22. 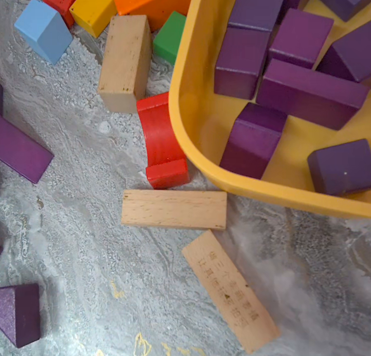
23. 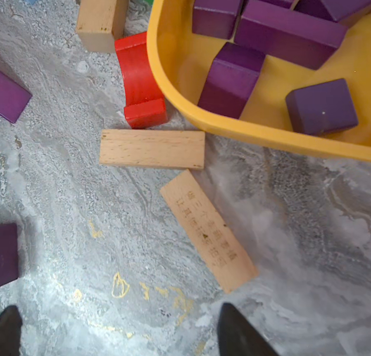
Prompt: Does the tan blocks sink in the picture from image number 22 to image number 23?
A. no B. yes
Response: A. no

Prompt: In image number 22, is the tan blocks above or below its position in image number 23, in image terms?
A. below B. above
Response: A. below

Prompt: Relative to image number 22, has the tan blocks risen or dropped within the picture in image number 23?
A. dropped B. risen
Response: B. risen

